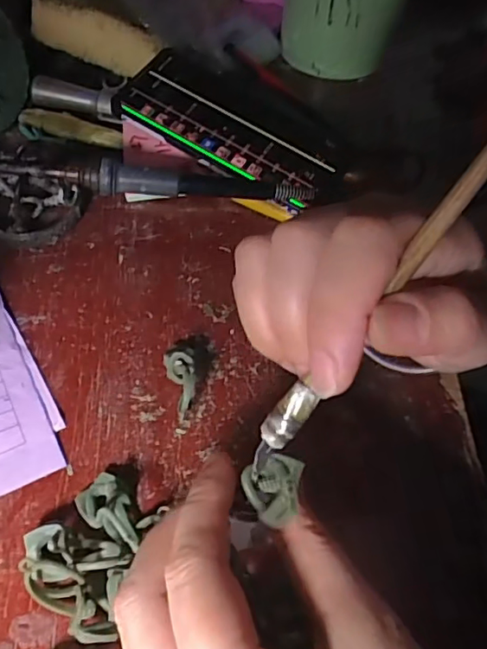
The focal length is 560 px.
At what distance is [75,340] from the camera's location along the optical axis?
1.007 feet

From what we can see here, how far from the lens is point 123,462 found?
270 millimetres

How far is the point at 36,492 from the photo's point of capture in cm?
25.5

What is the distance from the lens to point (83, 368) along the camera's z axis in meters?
0.297

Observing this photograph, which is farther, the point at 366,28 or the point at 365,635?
the point at 366,28

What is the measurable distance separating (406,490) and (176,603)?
0.173 meters

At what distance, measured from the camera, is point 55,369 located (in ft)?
0.965

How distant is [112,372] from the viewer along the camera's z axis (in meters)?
0.298

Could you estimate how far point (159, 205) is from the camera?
1.248 feet

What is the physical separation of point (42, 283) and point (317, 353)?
0.218 m

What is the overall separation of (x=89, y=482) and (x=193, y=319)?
110mm

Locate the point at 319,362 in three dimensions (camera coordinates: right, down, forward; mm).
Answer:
(22, 11, 166)

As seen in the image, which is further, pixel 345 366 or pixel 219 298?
pixel 219 298

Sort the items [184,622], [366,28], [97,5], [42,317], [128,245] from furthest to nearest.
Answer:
1. [366,28]
2. [97,5]
3. [128,245]
4. [42,317]
5. [184,622]

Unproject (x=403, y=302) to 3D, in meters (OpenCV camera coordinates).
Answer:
(0.046, -0.007, 0.168)

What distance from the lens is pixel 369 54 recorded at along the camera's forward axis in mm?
504

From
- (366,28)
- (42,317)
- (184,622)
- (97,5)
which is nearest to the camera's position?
(184,622)

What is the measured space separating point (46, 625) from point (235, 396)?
13.5cm

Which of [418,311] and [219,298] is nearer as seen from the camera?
[418,311]

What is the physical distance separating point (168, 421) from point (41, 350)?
0.082 metres

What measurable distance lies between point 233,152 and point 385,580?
0.875 feet

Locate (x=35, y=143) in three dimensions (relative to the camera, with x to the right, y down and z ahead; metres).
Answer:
(-0.157, -0.137, 0.396)

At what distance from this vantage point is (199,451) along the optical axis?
279mm
